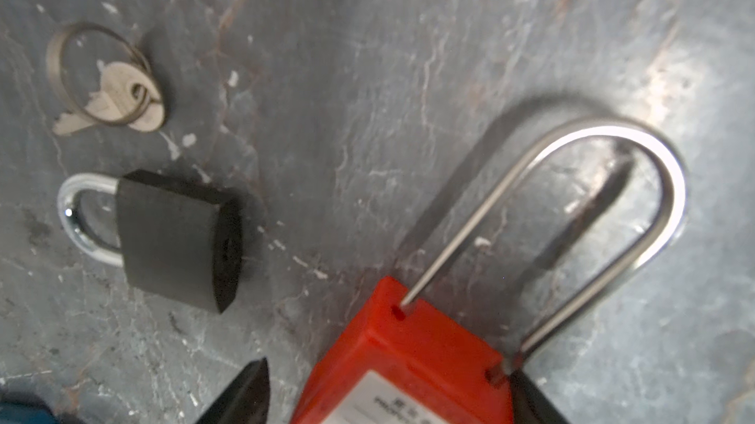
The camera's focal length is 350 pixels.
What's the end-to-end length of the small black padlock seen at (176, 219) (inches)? It measures roughly 2 in.
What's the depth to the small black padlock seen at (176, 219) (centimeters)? I'd estimate 9 cm.
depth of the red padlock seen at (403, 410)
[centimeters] The red padlock seen at (403, 410) sits about 8 cm away.
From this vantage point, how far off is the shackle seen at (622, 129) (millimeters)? 68 mm or so.
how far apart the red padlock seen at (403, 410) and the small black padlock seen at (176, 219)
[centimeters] Best guess: 7 cm.
